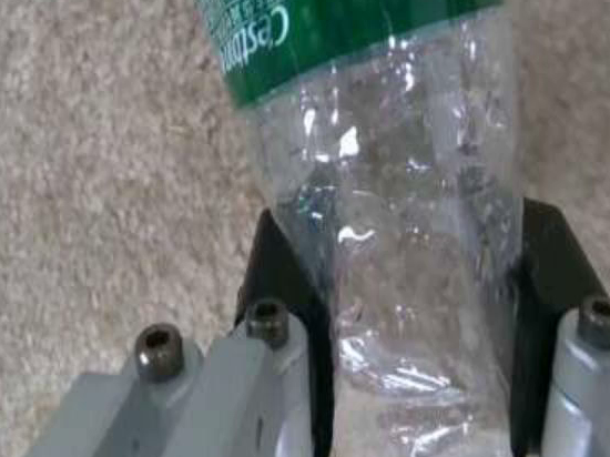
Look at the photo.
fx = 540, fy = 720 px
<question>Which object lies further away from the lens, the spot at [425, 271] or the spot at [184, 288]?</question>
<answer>Comparing the spot at [184, 288] and the spot at [425, 271], the more distant object is the spot at [184, 288].</answer>
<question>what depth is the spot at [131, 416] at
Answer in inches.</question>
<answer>In camera coordinates, the spot at [131, 416] has a depth of 3 in.</answer>
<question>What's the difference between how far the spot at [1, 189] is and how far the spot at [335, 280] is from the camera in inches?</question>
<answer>The spot at [1, 189] is more remote from the camera than the spot at [335, 280] by 3 in.</answer>
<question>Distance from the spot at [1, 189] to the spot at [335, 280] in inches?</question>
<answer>The 3D distance between the spot at [335, 280] and the spot at [1, 189] comes to 5 in.</answer>
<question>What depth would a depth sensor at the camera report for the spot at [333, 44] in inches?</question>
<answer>The depth of the spot at [333, 44] is 3 in.</answer>
